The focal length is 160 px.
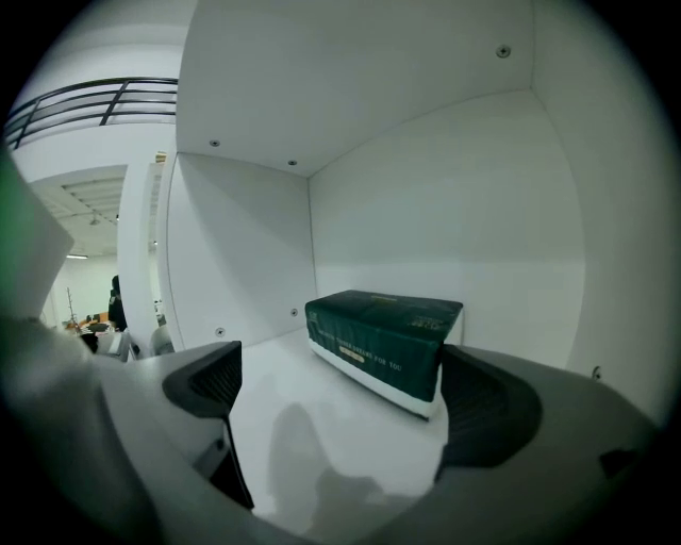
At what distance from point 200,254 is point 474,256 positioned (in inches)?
12.83

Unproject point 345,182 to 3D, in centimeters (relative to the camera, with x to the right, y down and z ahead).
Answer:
(0.6, -13.8, 23.4)

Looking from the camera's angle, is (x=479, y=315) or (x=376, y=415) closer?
(x=376, y=415)

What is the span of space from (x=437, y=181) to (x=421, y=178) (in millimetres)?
19

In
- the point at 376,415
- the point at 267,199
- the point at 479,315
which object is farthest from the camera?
the point at 267,199

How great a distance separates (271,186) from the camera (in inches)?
9.81

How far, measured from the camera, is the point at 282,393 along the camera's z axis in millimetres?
136

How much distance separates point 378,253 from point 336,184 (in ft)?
0.45

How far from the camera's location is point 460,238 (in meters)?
0.14

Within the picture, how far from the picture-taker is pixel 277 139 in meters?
0.17

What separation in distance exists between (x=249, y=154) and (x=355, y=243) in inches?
8.47

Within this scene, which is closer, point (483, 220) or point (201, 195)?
point (483, 220)

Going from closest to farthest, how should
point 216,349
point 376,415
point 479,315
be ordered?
point 216,349 → point 376,415 → point 479,315

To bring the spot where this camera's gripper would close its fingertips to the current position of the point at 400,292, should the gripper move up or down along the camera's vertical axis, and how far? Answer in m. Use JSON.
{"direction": "up", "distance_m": 0.025}

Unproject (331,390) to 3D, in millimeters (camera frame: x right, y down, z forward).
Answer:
(-11, 124, 144)

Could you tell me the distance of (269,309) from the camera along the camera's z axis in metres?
0.25

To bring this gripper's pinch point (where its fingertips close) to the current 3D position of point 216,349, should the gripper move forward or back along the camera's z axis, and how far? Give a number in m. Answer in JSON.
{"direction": "back", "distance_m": 0.033}

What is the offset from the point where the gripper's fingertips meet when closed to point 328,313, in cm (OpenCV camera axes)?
(-0.6, -1.1, 4.6)

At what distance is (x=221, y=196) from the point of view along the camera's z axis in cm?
19.3

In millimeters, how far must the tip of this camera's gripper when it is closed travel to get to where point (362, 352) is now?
43

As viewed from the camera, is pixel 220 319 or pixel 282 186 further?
pixel 282 186

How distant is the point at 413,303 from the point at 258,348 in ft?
0.74

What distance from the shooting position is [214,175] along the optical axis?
0.595ft

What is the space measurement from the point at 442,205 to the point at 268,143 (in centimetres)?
23.7

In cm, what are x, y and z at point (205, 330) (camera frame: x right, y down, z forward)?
(-18.9, 8.4, 17.7)

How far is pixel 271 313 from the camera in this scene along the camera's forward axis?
25.1 cm

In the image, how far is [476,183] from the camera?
0.388ft
